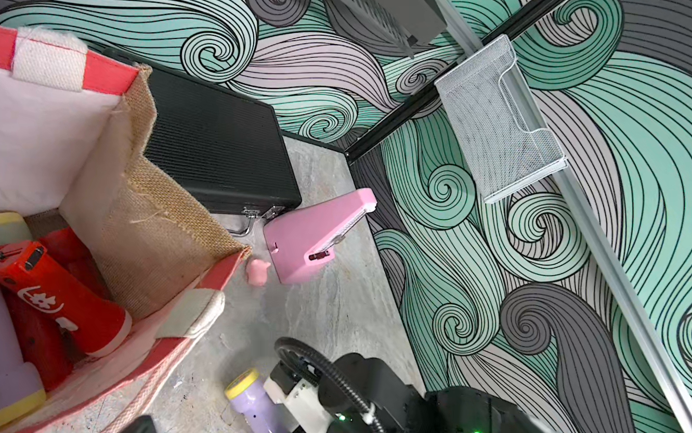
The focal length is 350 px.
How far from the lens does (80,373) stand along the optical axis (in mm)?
298

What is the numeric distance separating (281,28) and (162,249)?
1.488ft

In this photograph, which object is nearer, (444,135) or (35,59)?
(35,59)

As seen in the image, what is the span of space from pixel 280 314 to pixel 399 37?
43.4cm

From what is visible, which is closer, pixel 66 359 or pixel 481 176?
pixel 66 359

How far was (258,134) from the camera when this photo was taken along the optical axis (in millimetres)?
621

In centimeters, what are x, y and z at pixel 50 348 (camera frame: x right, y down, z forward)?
(-25.7, 10.7, 28.7)

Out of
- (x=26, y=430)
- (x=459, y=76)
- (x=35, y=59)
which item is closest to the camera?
(x=26, y=430)

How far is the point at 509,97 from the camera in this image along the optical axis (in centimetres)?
69.0

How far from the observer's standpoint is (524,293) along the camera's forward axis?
0.742m

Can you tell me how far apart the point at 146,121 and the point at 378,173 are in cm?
74.5

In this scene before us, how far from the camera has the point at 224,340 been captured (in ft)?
1.560

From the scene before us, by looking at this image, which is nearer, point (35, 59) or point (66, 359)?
point (35, 59)

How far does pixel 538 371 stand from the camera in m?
0.723

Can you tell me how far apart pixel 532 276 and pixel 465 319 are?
171mm

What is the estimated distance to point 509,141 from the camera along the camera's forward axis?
688 millimetres

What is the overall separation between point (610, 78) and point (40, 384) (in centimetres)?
89.9

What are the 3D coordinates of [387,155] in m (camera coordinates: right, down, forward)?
(0.108, -0.152, 0.951)

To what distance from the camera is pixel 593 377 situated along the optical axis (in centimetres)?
66.7

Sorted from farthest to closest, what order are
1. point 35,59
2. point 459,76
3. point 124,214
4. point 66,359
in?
point 459,76
point 66,359
point 124,214
point 35,59

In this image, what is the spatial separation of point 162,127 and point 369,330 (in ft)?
1.691

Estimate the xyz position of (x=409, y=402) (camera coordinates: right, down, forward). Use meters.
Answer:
(0.056, 0.158, 0.316)

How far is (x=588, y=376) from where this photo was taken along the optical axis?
2.205ft
